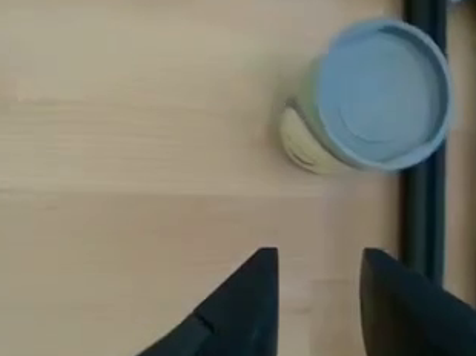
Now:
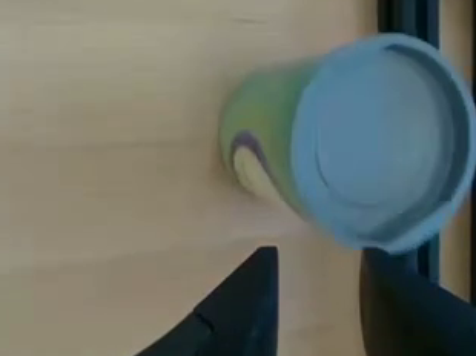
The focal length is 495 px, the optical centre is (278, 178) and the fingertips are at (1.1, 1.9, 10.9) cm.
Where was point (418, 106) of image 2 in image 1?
[412, 76]
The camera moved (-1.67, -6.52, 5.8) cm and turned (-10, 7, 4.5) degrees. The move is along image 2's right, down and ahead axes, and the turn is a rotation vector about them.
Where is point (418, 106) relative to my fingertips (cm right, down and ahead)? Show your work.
Same point in image 1: (412, 76)
Lens distortion: small
With the camera's turn undone = (412, 76) rotated by (10, -7, -4.5) degrees = (342, -23)
Parallax in y = -23 - 106 = -129 px
Pixels from centre = -23 - 178 = -201 px
Depth = (focal length * move down - pixels from centre * move ahead) / parallax = (495 * (-6.52) - (-201) * 5.8) / (-129) = (-3227.4 - (-1165.8)) / (-129) = -2061.6 / (-129) = 16.0 cm
Right of the camera = (x - centre x) * depth / focal length = (418 - 278) * 16.0 / 495 = 4.5 cm
Down from the camera = (y - centre y) * depth / focal length = (106 - 178) * 16.0 / 495 = -2.3 cm
Offset = (right, down, depth) - fingertips = (4.5, -2.3, 16.0) - (1.1, 1.9, 10.9) = (3.4, -4.2, 5.1) cm
Between the fingers? no
